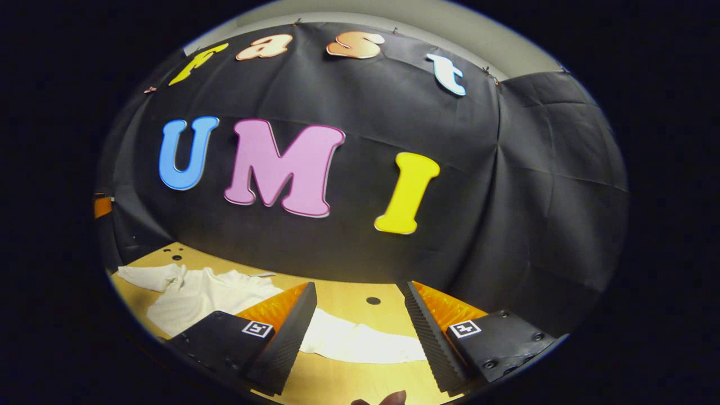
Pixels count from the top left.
camera-to-spot at (349, 113) distance ... 480 mm
the spot at (283, 242)-the spot at (283, 87) closer to camera ... The spot at (283, 87)
the spot at (430, 276) depth (from camera) ... 732 mm
